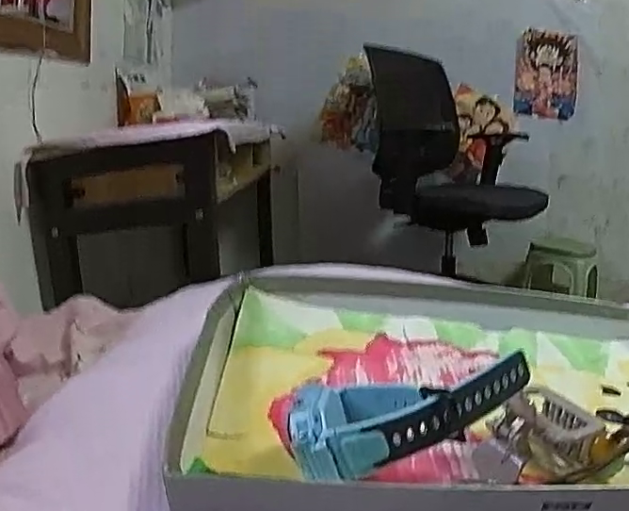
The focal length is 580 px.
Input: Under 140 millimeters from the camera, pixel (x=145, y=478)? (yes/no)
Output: No
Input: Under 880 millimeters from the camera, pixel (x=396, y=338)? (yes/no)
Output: Yes
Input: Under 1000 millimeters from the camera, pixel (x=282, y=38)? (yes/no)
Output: No
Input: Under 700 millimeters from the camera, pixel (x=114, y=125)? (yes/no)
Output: No
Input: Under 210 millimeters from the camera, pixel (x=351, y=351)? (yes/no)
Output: No
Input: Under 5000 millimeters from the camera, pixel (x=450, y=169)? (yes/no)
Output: Yes
